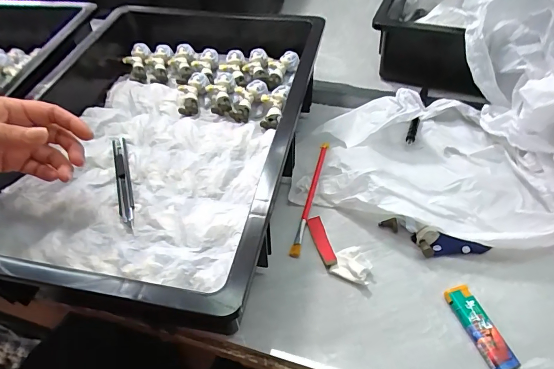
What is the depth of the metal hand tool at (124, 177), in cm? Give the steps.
Edge pixels: (119, 137), (128, 227)
Actual span across the view: about 11.1 cm
Apparent span = sqrt((128 - 119)^2 + (227 - 137)^2) = 90 px
Focal length: about 380 px
Distance from the camera = focal length * actual span / apparent span = 380 * 11.1 / 90 = 46.9 cm
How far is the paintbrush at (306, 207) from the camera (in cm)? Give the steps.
Edge pixels: (327, 143), (293, 257)
Actual span across the view: about 13.9 cm
Apparent span = sqrt((327 - 293)^2 + (257 - 143)^2) = 119 px
Distance from the camera = focal length * actual span / apparent span = 380 * 13.9 / 119 = 44.4 cm
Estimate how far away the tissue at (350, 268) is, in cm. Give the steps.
Edge pixels: (335, 253), (372, 267)
Actual span across the view: about 3.9 cm
Apparent span = sqrt((372 - 335)^2 + (267 - 253)^2) = 40 px
Distance from the camera = focal length * actual span / apparent span = 380 * 3.9 / 40 = 37.0 cm
